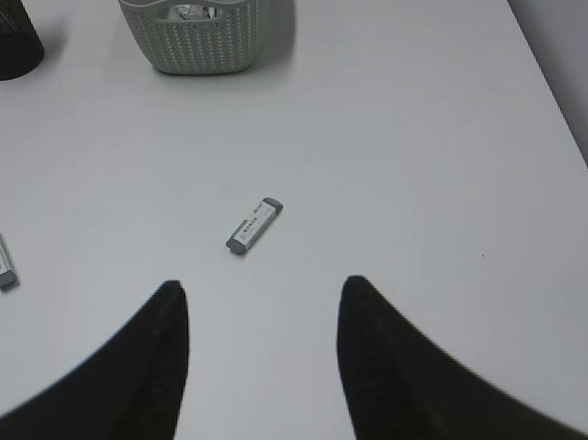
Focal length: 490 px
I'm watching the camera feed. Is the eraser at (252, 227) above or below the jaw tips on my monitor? above
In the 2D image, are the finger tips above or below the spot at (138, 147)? below
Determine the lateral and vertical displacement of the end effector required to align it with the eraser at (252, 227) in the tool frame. left: 0.005m, then down: 0.104m
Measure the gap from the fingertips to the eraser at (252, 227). 0.285m
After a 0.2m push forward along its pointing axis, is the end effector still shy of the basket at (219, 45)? yes
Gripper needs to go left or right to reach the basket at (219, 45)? left
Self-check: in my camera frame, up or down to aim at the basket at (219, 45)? up
